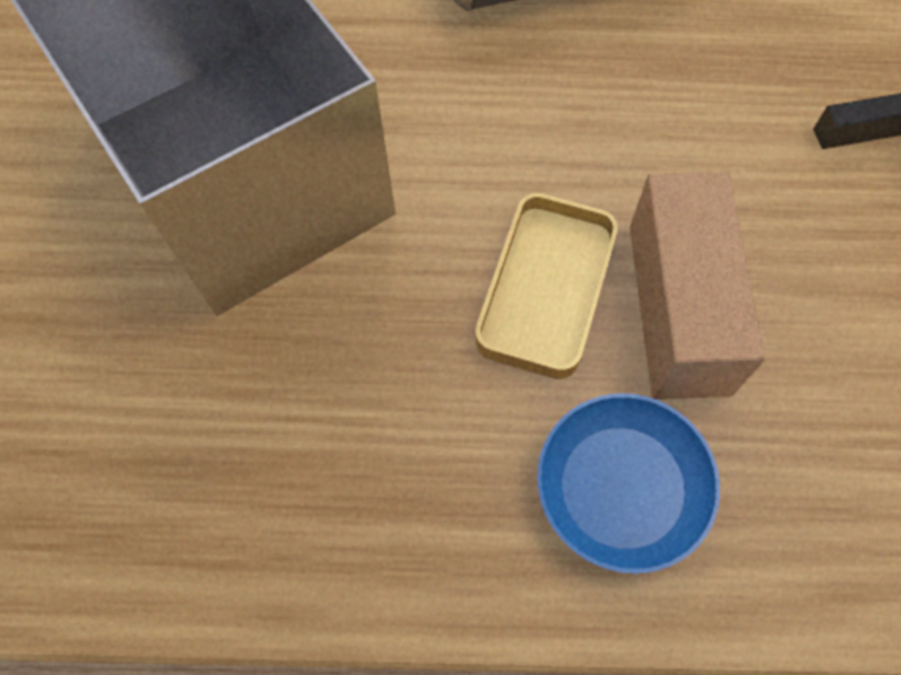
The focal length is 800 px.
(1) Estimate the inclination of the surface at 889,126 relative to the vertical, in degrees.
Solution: 0°.
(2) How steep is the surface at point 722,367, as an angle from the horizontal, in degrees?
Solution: 89°.
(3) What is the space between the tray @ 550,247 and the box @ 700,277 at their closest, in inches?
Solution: 0.3 inches.
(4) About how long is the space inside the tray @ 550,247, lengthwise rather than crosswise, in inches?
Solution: 3.3 inches.
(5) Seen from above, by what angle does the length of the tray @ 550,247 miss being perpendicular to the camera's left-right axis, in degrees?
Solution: 21°.
